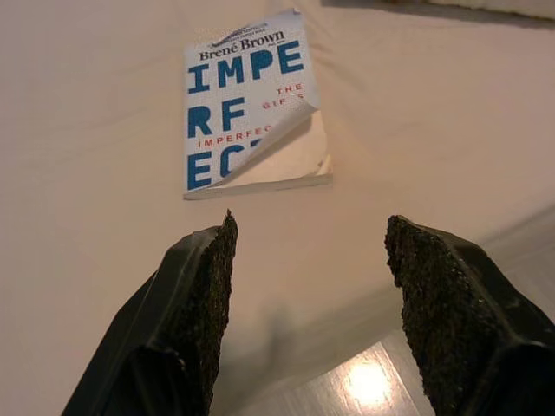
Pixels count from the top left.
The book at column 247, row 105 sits 27.5 cm from the camera.
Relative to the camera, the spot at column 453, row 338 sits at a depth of 7.0 cm.
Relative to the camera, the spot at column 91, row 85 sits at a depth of 29.7 cm.
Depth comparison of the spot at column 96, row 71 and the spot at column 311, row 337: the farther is the spot at column 96, row 71.
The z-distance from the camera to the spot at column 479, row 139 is 26.8 cm.
